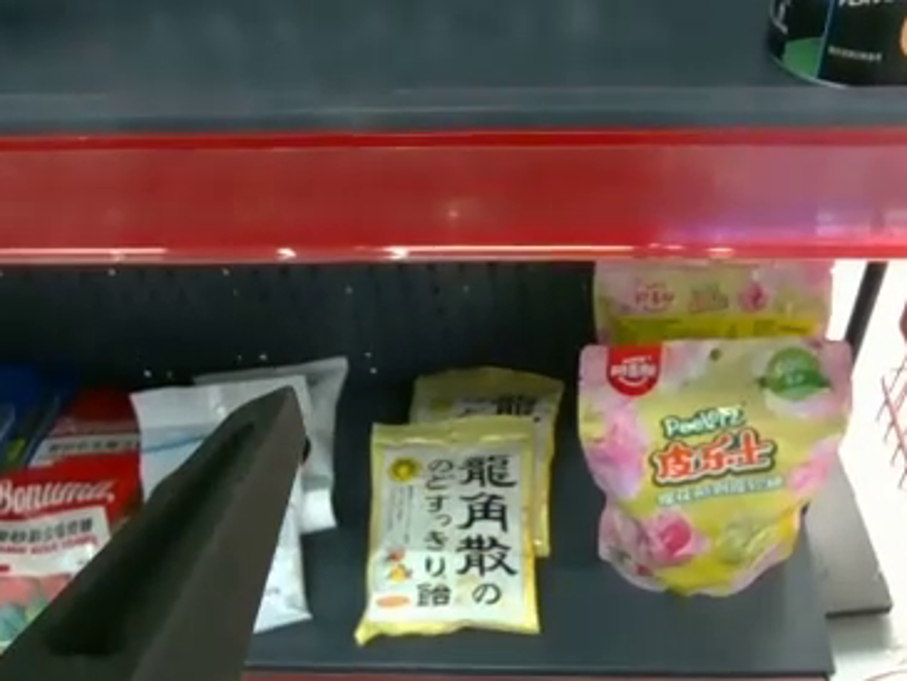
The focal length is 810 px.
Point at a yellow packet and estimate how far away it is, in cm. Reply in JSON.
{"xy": [448, 572], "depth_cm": 60.5}
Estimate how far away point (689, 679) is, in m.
0.578
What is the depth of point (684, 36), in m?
0.279
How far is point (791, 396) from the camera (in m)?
0.514
